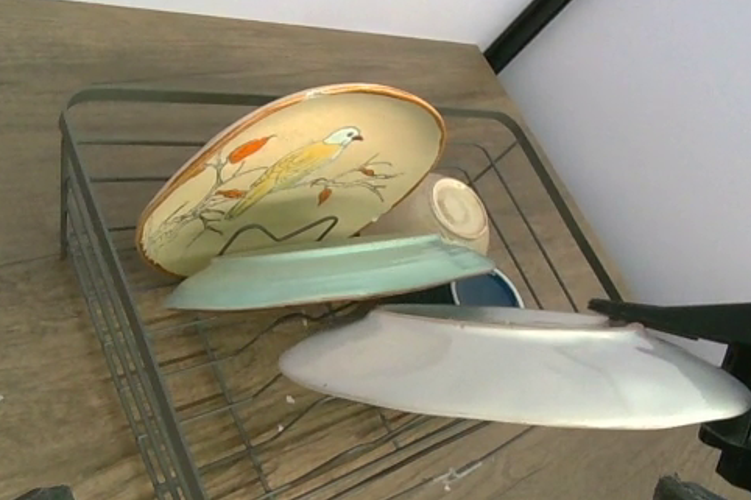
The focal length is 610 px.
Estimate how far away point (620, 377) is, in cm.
20.8
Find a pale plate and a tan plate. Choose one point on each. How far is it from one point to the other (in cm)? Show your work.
Pale plate: at (514, 365), depth ≈ 21.6 cm
Tan plate: at (342, 150), depth ≈ 38.1 cm
Difference in the image plane ≈ 13.4 cm
Depth difference = 38.1 - 21.6 = 16.5 cm
Straight-line distance = sqrt(difference in the image plane^2 + depth difference^2) = sqrt(13.4^2 + 16.5^2) = 21.3 cm
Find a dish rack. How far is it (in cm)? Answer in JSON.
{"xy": [262, 464], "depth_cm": 39.6}
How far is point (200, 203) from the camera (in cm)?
36.7
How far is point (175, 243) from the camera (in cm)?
38.2
